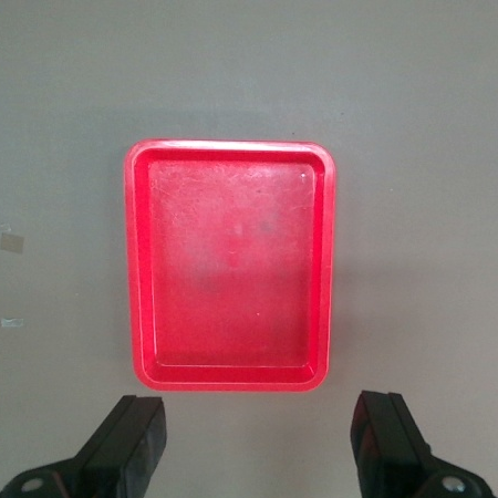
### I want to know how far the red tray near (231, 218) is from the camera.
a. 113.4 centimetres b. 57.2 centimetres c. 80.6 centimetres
b

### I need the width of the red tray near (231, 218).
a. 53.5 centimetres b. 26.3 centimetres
b

